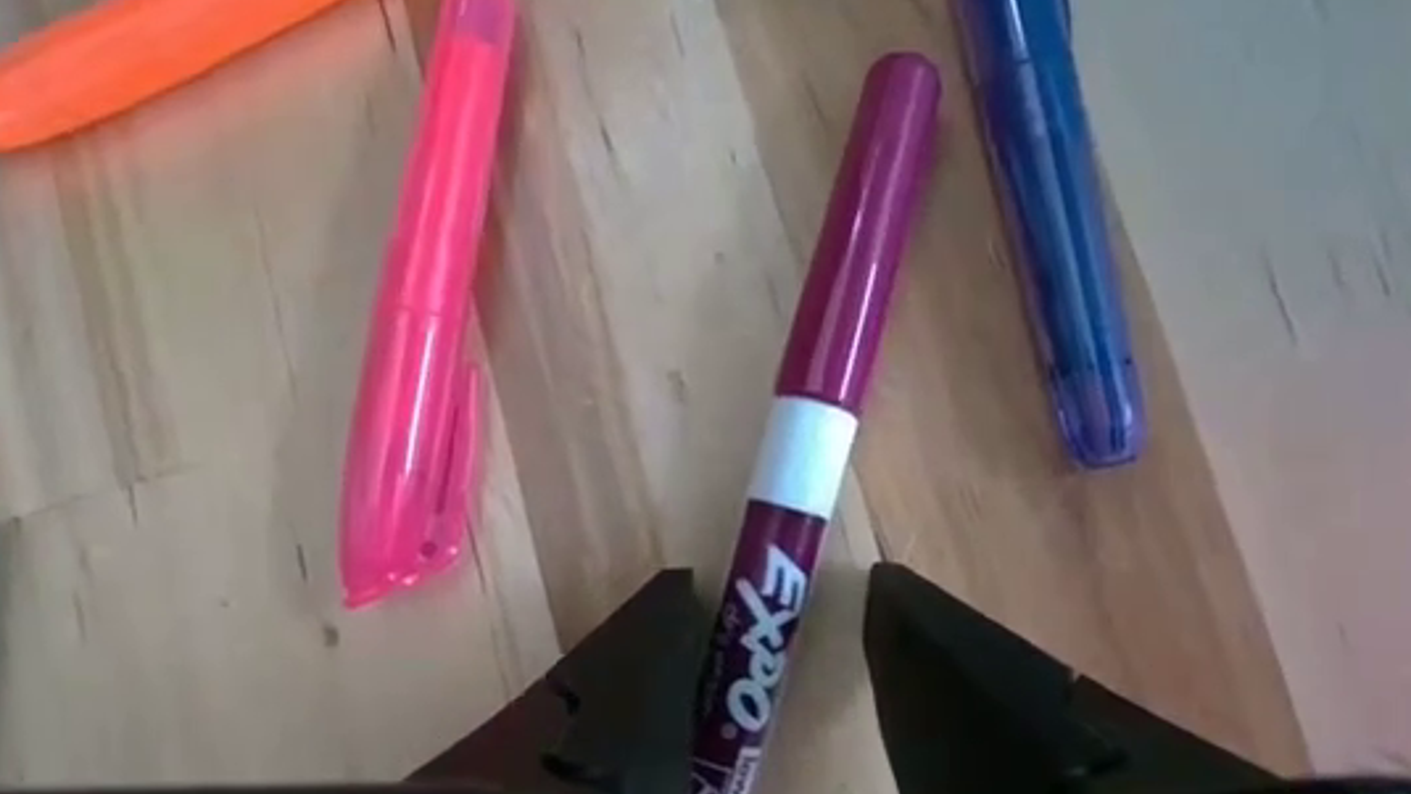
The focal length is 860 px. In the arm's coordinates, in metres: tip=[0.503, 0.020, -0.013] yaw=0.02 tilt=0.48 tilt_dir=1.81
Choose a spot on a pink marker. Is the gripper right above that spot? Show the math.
Pink marker: pixel (418, 323)
Where the gripper would land: (793, 598)
Error right in the picture ≈ -0.043 m
Error up in the picture ≈ 0.032 m
Picture right, in the arm's axes = (cos(yaw), sin(yaw)) = (cos(0.02), sin(0.02)) = (1.000, 0.020)
Picture up, in the arm's axes = (-sin(yaw), cos(yaw)) = (-0.020, 1.000)
Move = error right × picture right + error up × picture up = -0.043 × (1.000, 0.020) + 0.032 × (-0.020, 1.000) = (-0.044, 0.031) m
New position = tip + move = (0.503, 0.020) + (-0.044, 0.031) = (0.459, 0.051) m
Distance to move = √((-0.044)² + 0.031²) = 0.054 m
Lined up (within 0.02 m)? 0.054 ≥ 0.02, so no
